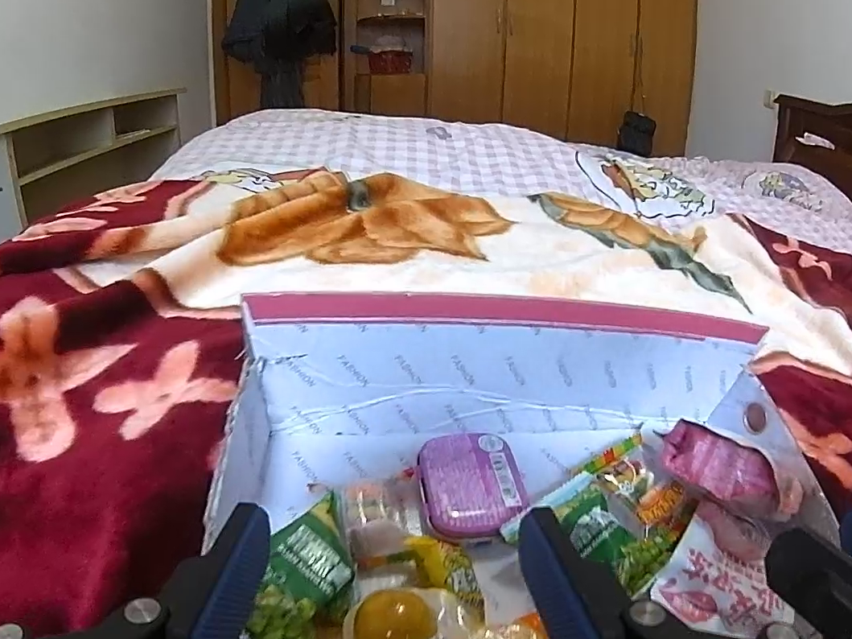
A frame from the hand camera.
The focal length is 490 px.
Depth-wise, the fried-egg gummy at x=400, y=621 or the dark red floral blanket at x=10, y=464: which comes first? fried-egg gummy
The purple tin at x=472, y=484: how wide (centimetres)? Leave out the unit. 4.9
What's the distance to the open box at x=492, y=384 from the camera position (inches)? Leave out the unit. 9.7
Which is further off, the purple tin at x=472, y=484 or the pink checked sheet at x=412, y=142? pink checked sheet
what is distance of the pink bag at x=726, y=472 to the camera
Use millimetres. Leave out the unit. 181
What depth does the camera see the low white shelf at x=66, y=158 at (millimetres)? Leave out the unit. 1155
